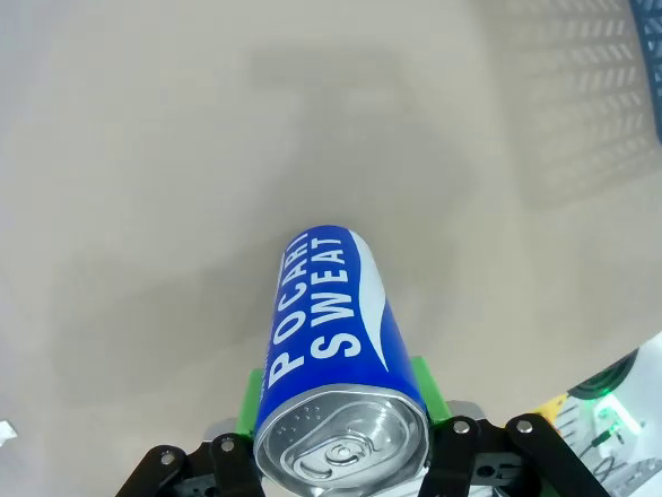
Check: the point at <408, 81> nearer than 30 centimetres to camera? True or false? true
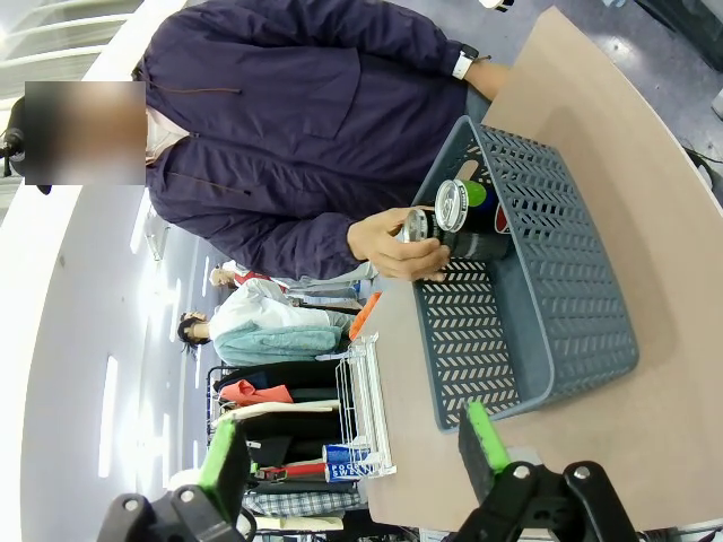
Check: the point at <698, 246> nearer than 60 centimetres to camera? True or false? true
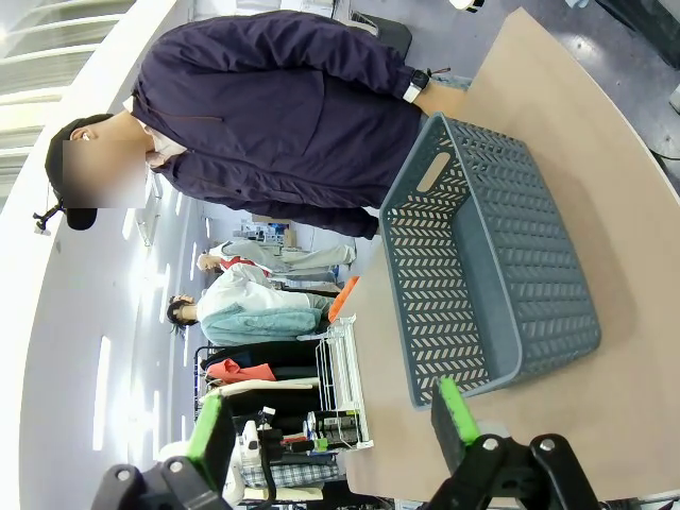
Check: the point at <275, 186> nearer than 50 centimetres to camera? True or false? false
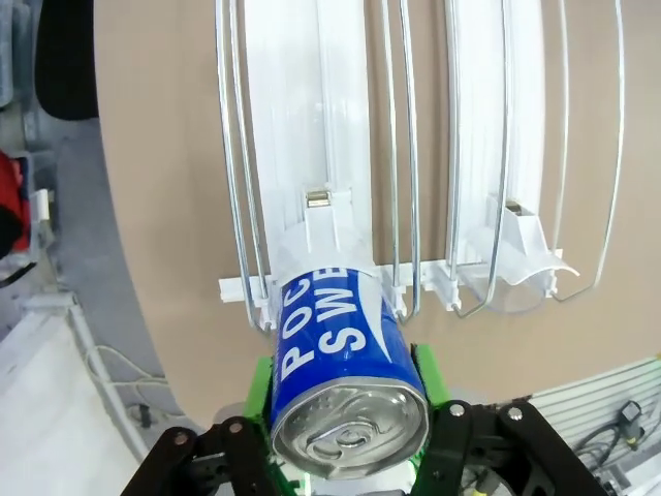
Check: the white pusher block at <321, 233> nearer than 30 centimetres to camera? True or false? true
